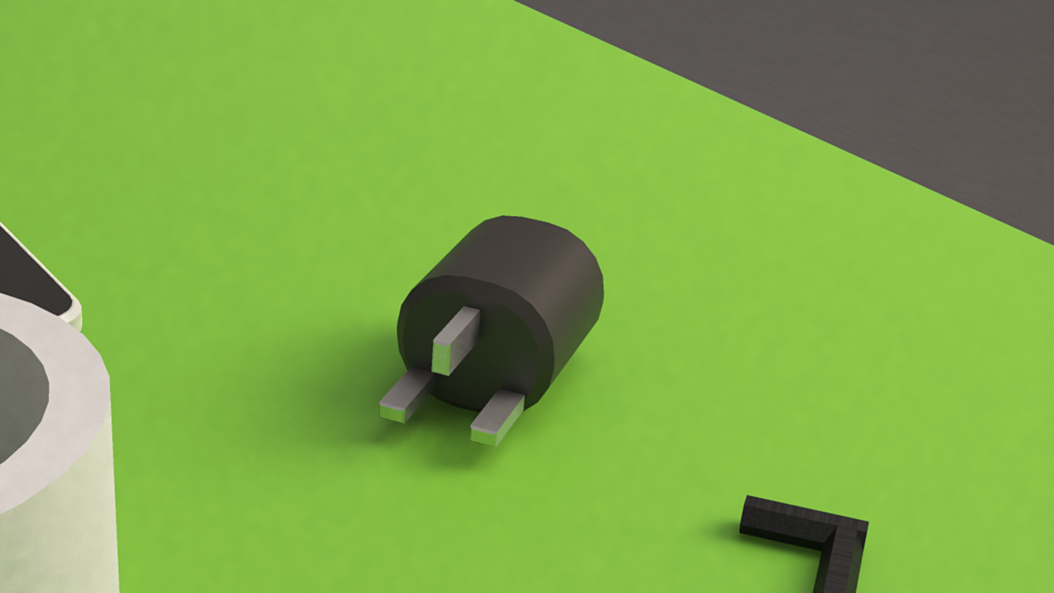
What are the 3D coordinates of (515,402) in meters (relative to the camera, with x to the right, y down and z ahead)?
(-0.003, 0.024, 0.373)

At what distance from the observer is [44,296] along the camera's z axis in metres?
0.405

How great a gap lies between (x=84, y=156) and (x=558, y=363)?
7.89 inches

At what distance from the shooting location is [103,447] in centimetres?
28.3

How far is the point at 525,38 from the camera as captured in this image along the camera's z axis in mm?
641

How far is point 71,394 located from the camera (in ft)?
0.949

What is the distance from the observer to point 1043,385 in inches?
16.54

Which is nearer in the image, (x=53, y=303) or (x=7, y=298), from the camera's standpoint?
(x=7, y=298)

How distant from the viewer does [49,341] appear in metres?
0.305

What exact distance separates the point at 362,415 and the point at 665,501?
0.074m

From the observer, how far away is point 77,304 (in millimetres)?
404

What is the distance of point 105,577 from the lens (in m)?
0.293

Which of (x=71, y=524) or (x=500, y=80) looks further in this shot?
(x=500, y=80)

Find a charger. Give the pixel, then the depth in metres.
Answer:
[495,323], 0.372 metres

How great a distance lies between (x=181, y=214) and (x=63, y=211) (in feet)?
0.108

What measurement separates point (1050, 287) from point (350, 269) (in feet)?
0.656

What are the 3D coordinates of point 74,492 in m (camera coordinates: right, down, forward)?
(-0.075, 0.032, 0.272)
